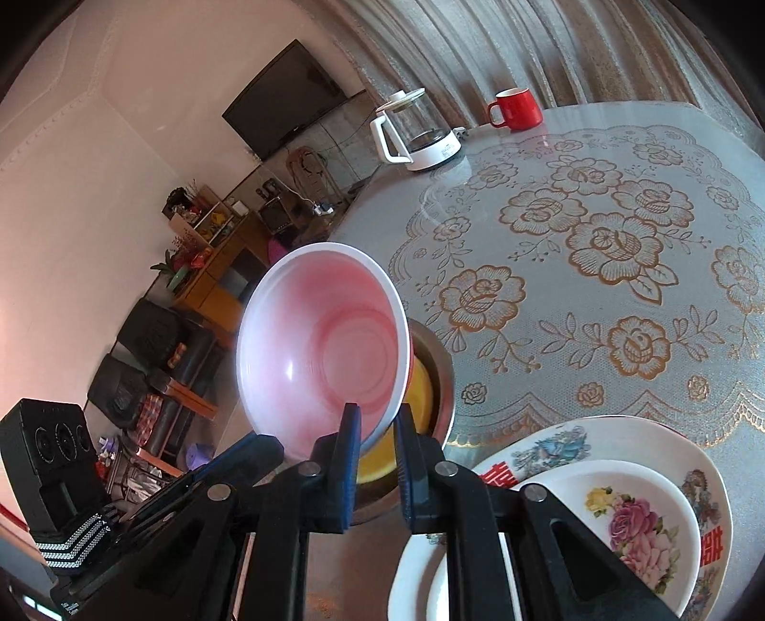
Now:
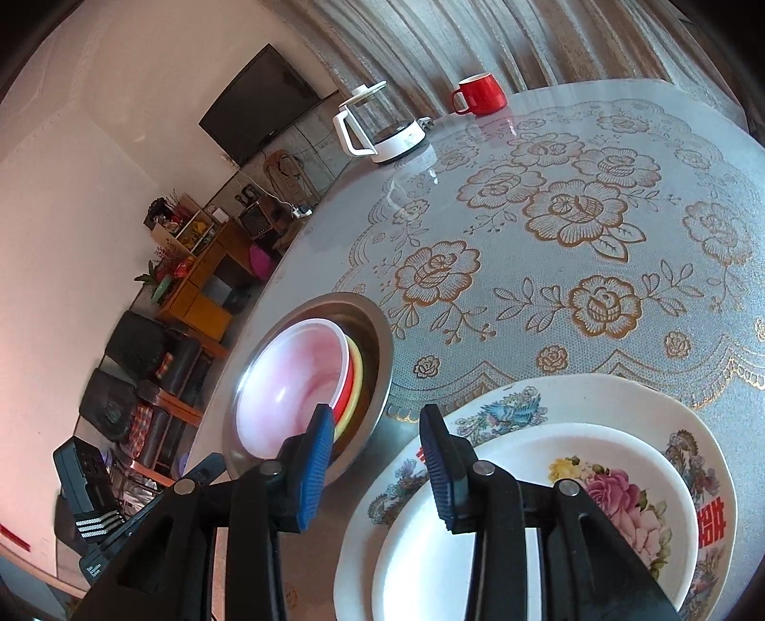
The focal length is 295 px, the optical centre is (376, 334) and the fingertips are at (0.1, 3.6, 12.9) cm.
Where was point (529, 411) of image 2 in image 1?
[576, 447]
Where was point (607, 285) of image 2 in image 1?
[642, 327]
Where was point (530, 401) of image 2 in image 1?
[578, 439]
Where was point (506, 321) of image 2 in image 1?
[550, 355]
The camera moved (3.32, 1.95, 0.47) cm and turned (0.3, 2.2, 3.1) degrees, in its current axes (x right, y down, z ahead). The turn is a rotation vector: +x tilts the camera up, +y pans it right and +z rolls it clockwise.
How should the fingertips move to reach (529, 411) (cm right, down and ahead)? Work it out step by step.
Match in image 1: (576, 447)
Lens distortion: too large to triangulate
Estimated depth ≈ 12.3 cm
Right of the camera ≈ 7.2 cm
Down from the camera ≈ 3.6 cm
From the fingertips = (right, down, depth) - fingertips = (7.2, 3.6, 12.3) - (0.1, 3.6, 12.9) = (7.1, 0.0, -0.6) cm
Between the fingers? no
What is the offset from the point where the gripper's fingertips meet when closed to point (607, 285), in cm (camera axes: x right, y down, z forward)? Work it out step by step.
Match in image 1: (642, 327)
Lens distortion: too large to triangulate
Estimated depth ≈ 16.2 cm
Right of the camera ≈ 16.7 cm
Down from the camera ≈ -3.5 cm
From the fingertips = (right, down, depth) - fingertips = (16.7, -3.5, 16.2) - (0.1, 3.6, 12.9) = (16.6, -7.1, 3.3) cm
Between the fingers? no
